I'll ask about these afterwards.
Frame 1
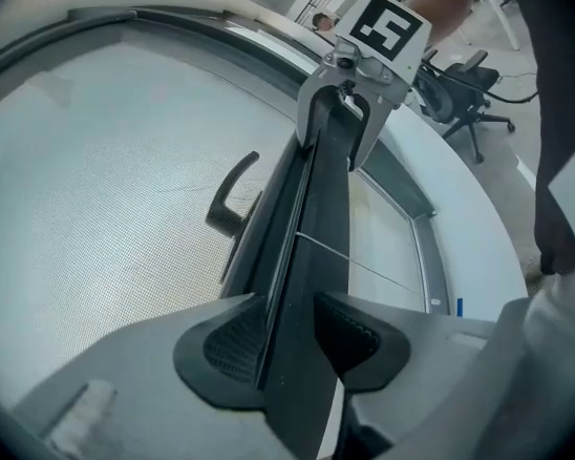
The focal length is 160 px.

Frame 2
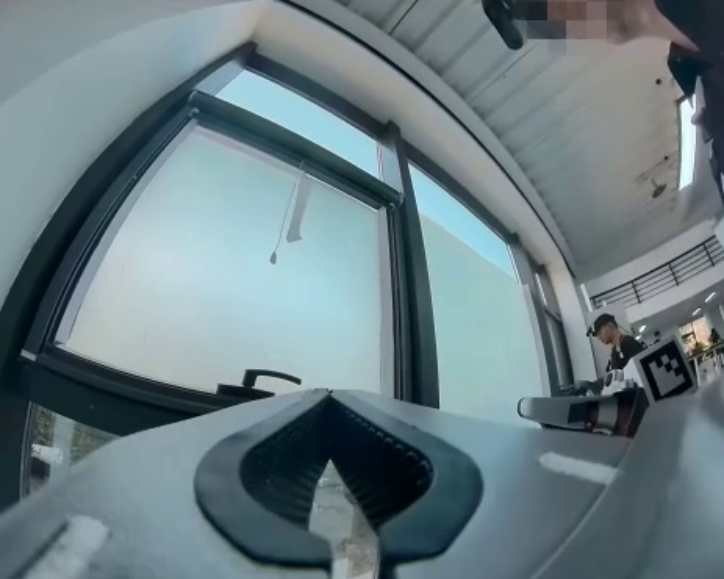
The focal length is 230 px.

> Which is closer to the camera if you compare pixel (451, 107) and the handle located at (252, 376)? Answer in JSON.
{"answer": "handle located at (252, 376)"}
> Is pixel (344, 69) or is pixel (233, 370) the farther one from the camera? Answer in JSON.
{"answer": "pixel (344, 69)"}
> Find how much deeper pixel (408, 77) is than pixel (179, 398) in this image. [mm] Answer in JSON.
{"answer_mm": 733}
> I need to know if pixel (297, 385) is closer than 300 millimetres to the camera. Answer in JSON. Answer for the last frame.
{"answer": false}
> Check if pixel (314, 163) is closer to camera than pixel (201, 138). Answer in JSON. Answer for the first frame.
{"answer": true}
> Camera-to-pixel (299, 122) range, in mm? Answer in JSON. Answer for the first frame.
{"answer_mm": 177}
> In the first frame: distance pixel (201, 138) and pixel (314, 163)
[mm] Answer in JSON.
{"answer_mm": 197}
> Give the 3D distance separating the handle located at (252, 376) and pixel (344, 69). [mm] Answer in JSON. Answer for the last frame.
{"answer_mm": 1407}
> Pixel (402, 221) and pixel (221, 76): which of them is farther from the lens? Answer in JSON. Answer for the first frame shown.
{"answer": "pixel (402, 221)"}
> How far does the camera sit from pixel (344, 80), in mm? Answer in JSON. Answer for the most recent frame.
{"answer_mm": 976}
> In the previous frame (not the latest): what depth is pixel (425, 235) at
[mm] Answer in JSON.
{"answer_mm": 559}
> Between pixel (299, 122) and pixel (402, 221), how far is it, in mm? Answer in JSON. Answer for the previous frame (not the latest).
{"answer_mm": 612}
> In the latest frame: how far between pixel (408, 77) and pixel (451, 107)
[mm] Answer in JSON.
{"answer_mm": 327}
